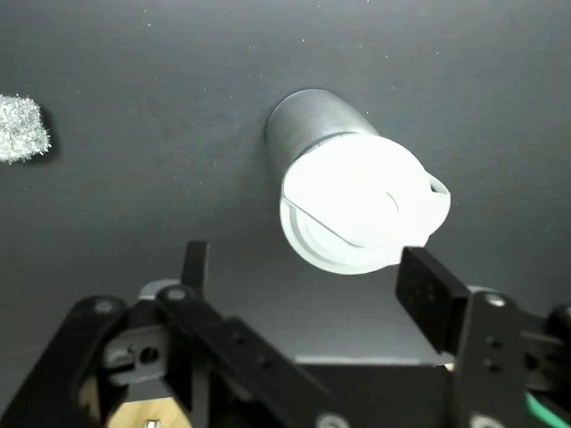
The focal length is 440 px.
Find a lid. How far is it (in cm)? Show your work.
Pixel: (356, 191)
Endpoints: (280, 207), (428, 200)
Size in pixels = √((428 - 280)² + (207 - 200)²) = 148 px
Real size ≈ 8.5 cm
Distance = focal length · real size / size in pixels = 440 · 8.5 / 148 = 25.3 cm
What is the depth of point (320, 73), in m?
0.456
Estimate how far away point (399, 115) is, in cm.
46.7
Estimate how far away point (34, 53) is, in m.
0.465
